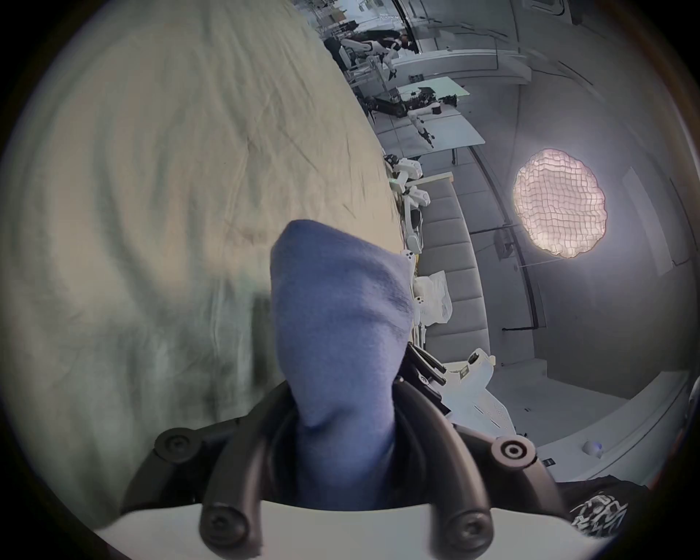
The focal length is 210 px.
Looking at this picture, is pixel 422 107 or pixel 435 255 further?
pixel 422 107

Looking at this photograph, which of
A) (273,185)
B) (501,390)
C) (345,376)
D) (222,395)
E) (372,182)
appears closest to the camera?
(345,376)

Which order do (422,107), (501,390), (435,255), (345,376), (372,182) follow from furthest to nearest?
(501,390), (422,107), (435,255), (372,182), (345,376)

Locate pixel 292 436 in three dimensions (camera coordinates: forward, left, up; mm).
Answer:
(63, 22, -60)

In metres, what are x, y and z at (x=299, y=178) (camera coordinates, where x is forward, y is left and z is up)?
(0.187, 0.051, 0.102)

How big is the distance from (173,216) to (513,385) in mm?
7048

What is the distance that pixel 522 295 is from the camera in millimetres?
4711

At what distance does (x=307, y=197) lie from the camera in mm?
199

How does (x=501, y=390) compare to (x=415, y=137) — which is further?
(x=501, y=390)

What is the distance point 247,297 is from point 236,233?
0.131 feet

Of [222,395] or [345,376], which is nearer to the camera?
[345,376]

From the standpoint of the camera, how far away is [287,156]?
0.171 metres

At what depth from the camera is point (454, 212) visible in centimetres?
109.9

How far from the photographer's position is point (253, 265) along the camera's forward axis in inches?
4.90

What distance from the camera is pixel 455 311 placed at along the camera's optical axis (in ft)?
3.199

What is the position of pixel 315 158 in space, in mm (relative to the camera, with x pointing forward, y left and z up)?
(227, 43, 153)

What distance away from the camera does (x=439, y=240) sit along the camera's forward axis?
1.098 m

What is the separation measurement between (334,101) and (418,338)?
898mm

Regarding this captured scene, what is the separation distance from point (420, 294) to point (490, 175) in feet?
24.624

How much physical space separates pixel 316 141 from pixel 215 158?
0.592 feet

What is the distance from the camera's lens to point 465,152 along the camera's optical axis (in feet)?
20.330

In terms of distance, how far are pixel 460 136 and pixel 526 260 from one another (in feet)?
15.852

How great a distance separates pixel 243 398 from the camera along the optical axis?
9.8 centimetres
